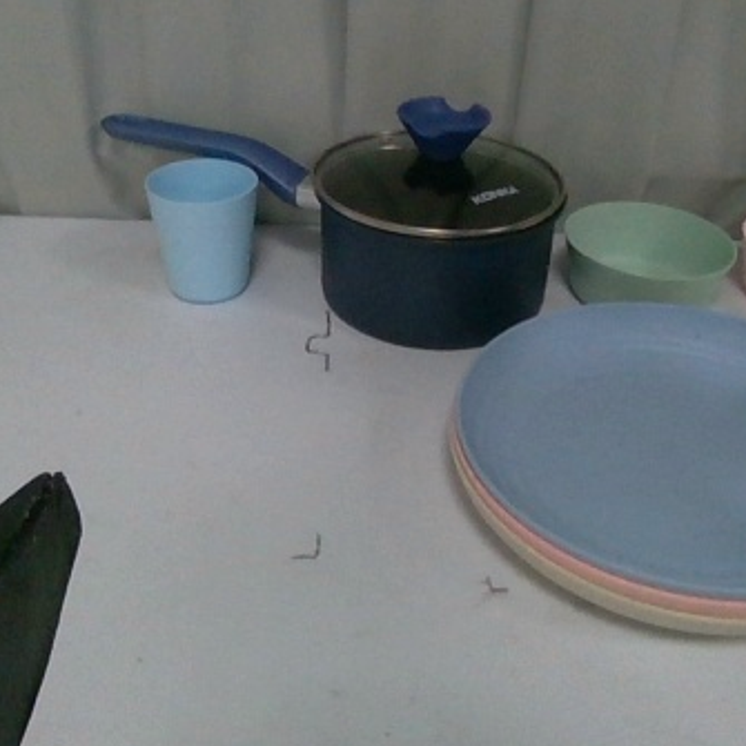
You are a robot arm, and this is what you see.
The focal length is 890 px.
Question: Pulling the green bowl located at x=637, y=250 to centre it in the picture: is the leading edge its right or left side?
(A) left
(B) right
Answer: A

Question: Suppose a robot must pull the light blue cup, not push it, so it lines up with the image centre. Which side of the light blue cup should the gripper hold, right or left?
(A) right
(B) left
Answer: A

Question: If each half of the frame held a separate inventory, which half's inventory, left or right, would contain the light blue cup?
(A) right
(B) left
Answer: B

